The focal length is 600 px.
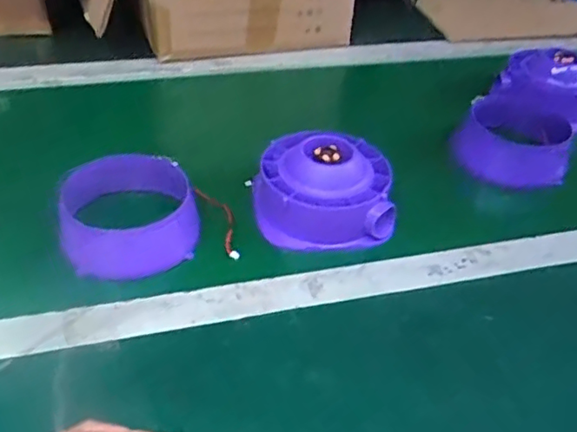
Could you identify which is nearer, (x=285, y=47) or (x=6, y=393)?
(x=6, y=393)

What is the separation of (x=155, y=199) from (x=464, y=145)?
35.8cm

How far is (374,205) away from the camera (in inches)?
22.16

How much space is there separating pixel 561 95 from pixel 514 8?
45.9cm

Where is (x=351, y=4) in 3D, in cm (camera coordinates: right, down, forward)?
(8.9, -29.8, 84.3)

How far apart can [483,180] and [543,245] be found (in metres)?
0.135

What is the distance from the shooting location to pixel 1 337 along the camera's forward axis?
1.510 feet

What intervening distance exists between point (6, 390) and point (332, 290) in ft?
0.867

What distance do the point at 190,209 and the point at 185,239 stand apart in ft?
0.095

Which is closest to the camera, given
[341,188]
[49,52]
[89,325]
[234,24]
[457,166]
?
[89,325]

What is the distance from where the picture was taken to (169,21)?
0.785m

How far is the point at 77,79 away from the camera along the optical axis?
0.777 metres

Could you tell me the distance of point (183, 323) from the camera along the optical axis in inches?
19.09

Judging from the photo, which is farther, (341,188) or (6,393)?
(341,188)

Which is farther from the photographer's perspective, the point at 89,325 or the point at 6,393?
the point at 89,325

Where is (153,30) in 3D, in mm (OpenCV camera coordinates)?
(-179, -246, 793)

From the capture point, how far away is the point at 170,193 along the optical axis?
0.552 meters

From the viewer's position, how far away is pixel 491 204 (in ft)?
2.313

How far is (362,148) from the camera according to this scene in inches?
23.93

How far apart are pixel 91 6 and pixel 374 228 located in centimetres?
50.6

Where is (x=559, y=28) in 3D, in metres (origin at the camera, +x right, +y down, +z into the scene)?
(0.448, -0.311, 0.990)

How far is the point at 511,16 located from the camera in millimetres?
1133

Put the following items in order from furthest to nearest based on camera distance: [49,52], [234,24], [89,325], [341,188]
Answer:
[49,52]
[234,24]
[341,188]
[89,325]
